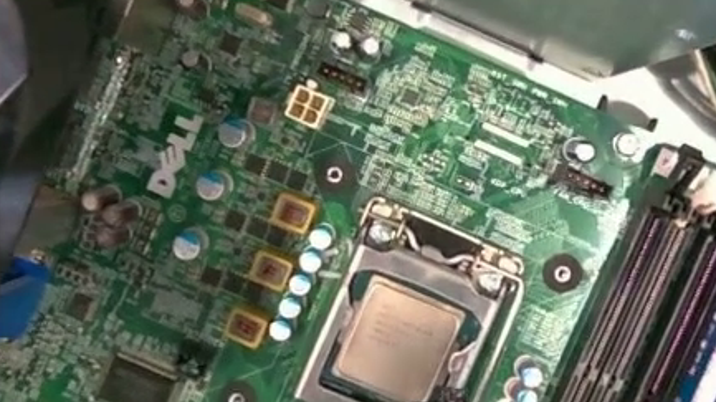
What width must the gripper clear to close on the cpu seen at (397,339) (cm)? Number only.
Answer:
3.1
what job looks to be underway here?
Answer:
Looks like work on the inside of a Dell computer, though no specific step is visible.
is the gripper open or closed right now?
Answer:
Can't tell from this view
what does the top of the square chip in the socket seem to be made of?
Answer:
Metal
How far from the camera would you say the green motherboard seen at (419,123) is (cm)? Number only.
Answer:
19.9
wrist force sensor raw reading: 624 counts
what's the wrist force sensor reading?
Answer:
624 counts
